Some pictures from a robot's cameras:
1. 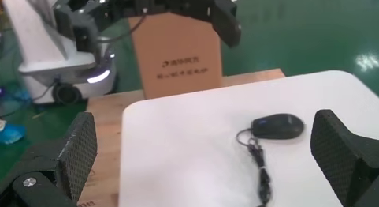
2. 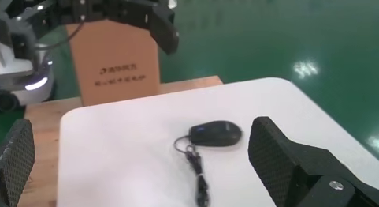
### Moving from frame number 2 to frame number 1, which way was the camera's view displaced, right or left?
left

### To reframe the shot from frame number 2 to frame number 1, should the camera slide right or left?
left

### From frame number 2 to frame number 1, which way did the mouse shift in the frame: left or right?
right

